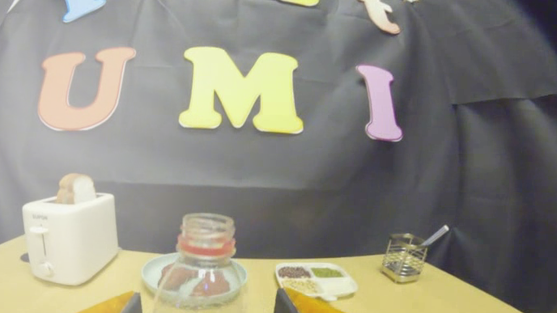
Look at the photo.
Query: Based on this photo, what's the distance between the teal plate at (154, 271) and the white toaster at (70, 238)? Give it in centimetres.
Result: 16.0 cm
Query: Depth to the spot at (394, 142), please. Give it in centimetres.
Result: 82.8 cm
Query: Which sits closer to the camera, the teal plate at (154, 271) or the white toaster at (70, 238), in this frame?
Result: the white toaster
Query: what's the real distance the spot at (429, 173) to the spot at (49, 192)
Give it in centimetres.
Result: 120.2 cm
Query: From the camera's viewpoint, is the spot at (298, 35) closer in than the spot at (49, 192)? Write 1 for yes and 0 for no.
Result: 0
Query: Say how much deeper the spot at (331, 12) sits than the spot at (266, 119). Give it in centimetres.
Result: 17.4 cm
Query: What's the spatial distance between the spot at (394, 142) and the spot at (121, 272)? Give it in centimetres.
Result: 86.3 cm
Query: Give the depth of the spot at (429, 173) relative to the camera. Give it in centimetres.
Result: 86.6 cm
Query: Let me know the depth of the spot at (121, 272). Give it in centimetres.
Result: 37.4 cm
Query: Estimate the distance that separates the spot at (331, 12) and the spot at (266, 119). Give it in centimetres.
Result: 62.0 cm
